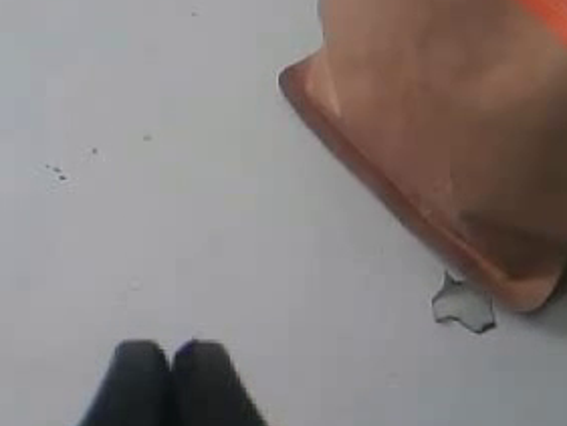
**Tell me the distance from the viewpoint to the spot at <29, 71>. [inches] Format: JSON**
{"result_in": 13.6}

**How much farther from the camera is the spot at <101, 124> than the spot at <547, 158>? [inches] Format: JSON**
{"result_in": 1.9}

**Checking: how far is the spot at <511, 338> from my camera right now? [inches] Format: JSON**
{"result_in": 13.0}

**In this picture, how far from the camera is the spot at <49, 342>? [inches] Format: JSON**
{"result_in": 11.3}

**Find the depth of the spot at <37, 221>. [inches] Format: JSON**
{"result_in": 12.2}

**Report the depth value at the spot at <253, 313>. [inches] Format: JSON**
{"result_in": 12.3}

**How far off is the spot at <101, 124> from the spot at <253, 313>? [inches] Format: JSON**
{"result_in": 3.4}

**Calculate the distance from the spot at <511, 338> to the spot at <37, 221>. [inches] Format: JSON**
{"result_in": 6.1}

